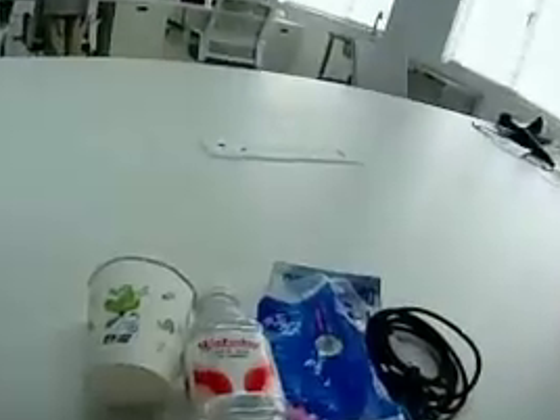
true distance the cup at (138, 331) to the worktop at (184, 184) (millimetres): 303
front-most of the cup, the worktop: cup
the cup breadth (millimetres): 60
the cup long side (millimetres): 94
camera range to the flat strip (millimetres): 674
